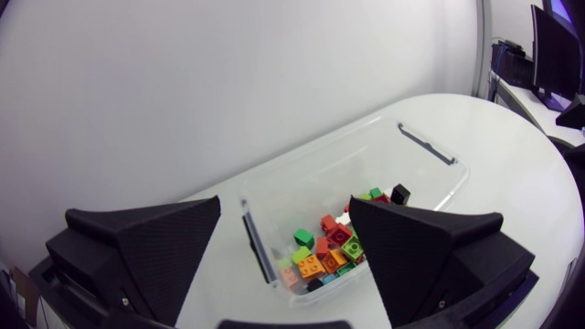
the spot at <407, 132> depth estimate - 30 centimetres
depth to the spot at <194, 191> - 56 centimetres
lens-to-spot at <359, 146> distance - 33 centimetres
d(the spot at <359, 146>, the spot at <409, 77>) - 59 centimetres
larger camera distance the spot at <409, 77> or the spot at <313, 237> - the spot at <409, 77>
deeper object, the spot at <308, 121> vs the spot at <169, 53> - the spot at <308, 121>
